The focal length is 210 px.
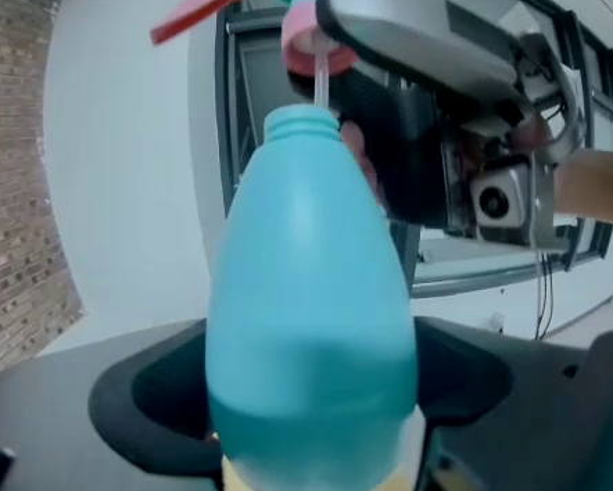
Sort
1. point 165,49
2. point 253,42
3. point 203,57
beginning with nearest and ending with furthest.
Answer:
point 165,49, point 203,57, point 253,42

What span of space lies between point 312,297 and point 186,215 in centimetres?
84.2

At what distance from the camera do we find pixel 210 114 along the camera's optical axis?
75.8 cm

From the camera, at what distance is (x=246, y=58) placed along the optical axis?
2.696ft

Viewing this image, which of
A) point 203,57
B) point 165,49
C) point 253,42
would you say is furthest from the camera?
point 253,42

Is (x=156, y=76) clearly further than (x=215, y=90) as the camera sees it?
No

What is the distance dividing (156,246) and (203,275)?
0.251m

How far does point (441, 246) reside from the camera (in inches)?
65.63

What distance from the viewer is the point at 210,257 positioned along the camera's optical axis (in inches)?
33.95

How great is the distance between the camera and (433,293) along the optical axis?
1205 mm

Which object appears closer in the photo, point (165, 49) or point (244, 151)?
point (165, 49)

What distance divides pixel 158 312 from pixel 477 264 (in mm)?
2170

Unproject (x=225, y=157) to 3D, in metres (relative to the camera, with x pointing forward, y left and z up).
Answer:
(0.899, 0.388, 0.411)

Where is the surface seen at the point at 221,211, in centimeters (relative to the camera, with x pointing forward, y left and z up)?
(95.7, 41.1, 15.8)

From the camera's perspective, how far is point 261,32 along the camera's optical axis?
710 millimetres

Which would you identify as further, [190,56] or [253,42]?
[253,42]

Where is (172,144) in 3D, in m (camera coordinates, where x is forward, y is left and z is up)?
(0.647, 0.504, 0.363)

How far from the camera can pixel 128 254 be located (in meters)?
0.842

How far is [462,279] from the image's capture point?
1.252 m

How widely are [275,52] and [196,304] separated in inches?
52.16

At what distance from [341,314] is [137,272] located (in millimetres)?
1170

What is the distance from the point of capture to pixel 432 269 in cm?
143.0

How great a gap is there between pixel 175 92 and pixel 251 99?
1.579 feet
